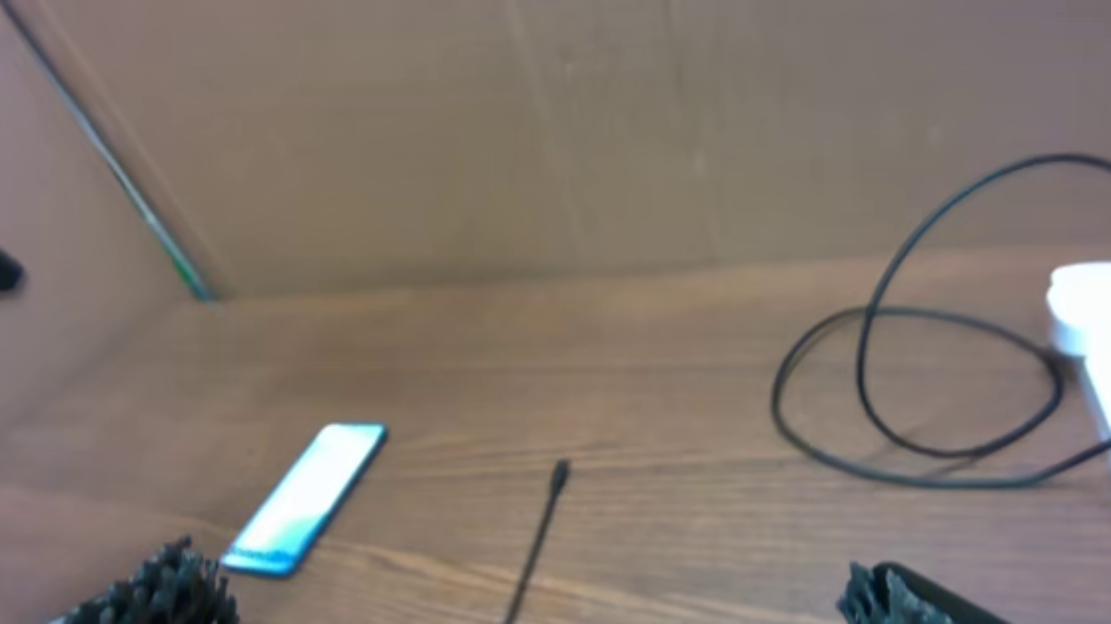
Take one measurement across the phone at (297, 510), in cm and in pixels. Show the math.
Actual span: about 15.7 cm
Edge pixels: (252, 571), (362, 425)
Apparent span = sqrt((362 - 252)^2 + (571 - 425)^2) = 183 px
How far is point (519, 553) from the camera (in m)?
0.440
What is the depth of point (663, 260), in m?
0.683
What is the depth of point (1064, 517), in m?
0.348
